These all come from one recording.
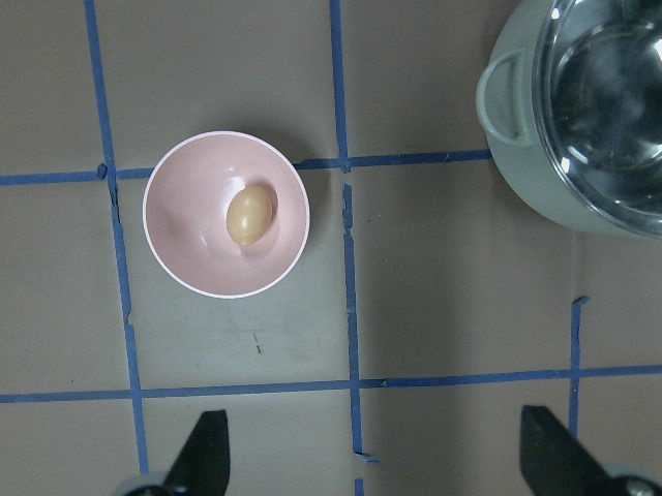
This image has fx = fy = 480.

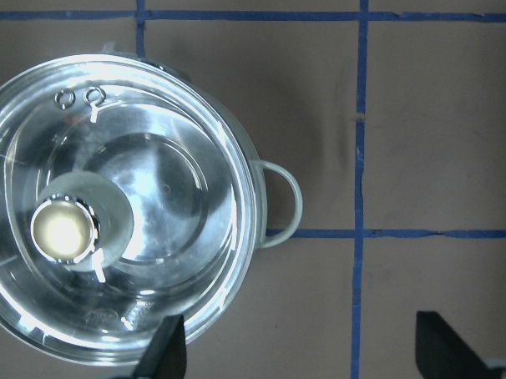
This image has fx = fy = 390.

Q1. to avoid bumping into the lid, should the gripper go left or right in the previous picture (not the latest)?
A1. Left.

